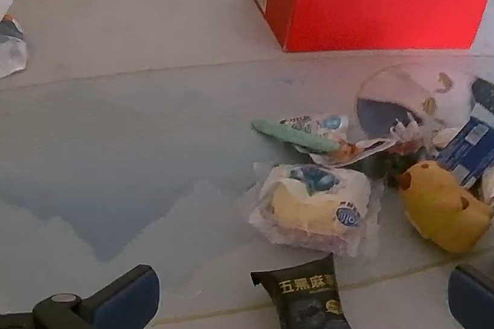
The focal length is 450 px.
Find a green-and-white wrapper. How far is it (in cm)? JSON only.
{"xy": [303, 131], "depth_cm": 38.5}
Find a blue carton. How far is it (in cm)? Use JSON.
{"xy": [475, 149], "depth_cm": 35.6}
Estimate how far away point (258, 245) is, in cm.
31.5
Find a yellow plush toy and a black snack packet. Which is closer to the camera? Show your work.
Yellow plush toy: at (441, 206), depth ≈ 30.7 cm
Black snack packet: at (313, 317), depth ≈ 24.6 cm
Depths: 24.6 < 30.7
Closer: black snack packet
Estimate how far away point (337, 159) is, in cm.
36.6
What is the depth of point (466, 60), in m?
0.58
